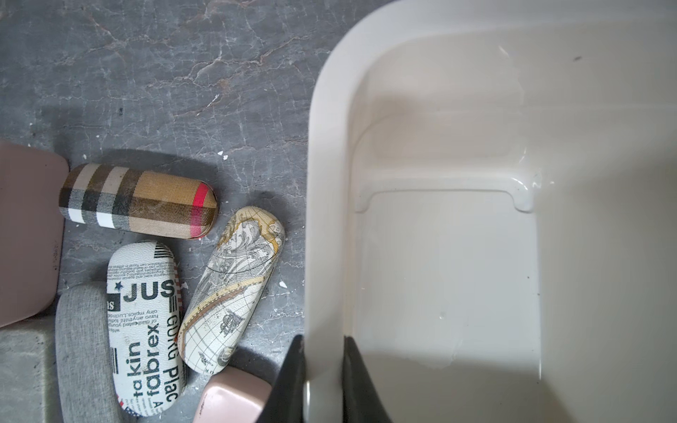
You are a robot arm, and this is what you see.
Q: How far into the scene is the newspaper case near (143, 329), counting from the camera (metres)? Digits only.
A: 0.226
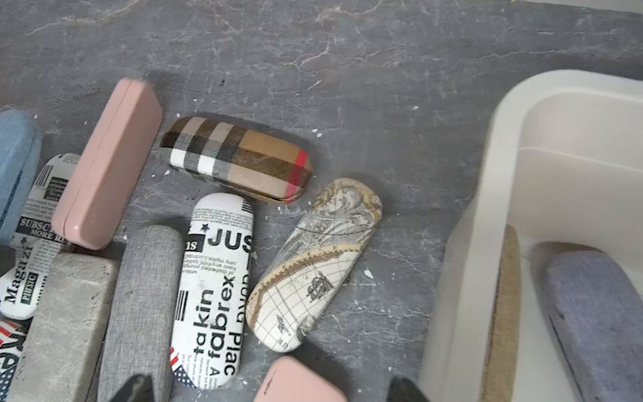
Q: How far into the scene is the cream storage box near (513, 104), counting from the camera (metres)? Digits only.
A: 0.213
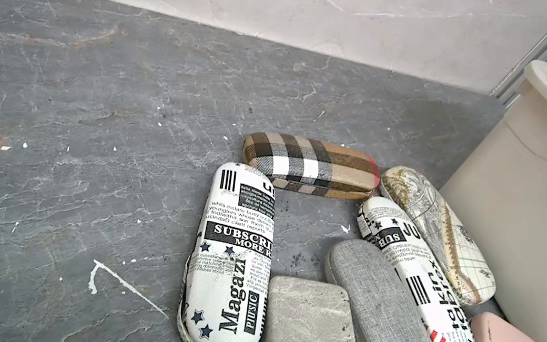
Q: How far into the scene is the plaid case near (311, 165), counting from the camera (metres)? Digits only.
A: 0.365
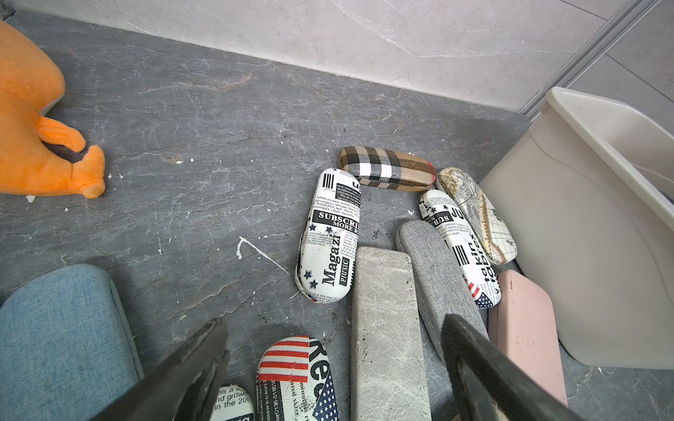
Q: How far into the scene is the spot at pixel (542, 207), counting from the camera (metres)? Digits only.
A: 0.321
